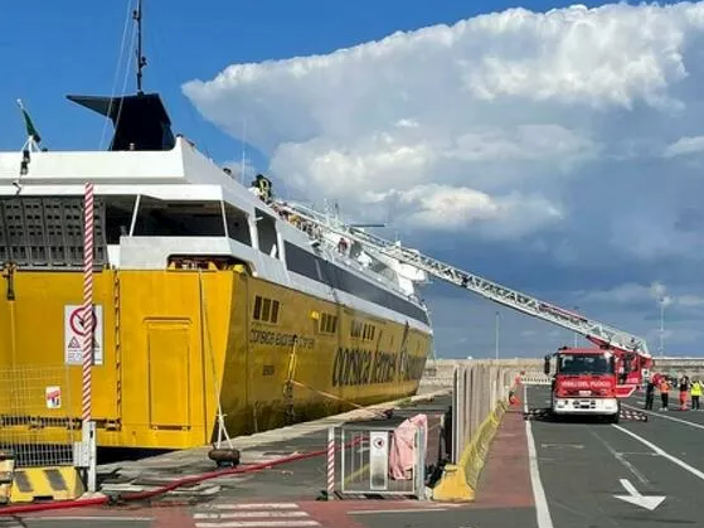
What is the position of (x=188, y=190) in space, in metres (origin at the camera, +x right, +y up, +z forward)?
(-4.16, 1.85, 27.38)

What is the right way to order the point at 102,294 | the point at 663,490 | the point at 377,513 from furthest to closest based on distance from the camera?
the point at 102,294 > the point at 663,490 > the point at 377,513

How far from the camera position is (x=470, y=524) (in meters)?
13.7

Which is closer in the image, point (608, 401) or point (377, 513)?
point (377, 513)

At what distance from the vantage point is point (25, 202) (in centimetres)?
2653

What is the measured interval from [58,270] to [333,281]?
62.6ft

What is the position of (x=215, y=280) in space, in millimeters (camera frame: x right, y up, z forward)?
(-3282, -394, 25935)

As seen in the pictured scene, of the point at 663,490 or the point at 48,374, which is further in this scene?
the point at 48,374

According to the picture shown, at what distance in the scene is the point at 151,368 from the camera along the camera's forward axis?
26449mm

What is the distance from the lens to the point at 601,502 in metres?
16.4

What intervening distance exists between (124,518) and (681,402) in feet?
154

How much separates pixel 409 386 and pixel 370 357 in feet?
64.6

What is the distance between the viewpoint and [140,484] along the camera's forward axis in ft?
59.0

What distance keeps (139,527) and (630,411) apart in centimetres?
3642

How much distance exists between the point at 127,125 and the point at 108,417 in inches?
498

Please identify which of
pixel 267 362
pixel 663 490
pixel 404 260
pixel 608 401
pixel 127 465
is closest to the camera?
pixel 663 490

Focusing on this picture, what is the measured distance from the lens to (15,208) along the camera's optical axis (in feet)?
87.4

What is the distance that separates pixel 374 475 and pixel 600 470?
22.7ft

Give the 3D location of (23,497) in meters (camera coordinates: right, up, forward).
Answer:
(-4.80, -3.40, 15.36)

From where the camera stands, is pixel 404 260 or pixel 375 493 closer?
pixel 375 493

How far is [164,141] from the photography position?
3604 centimetres

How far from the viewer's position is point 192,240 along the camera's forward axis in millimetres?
26132

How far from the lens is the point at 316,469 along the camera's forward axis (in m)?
21.4
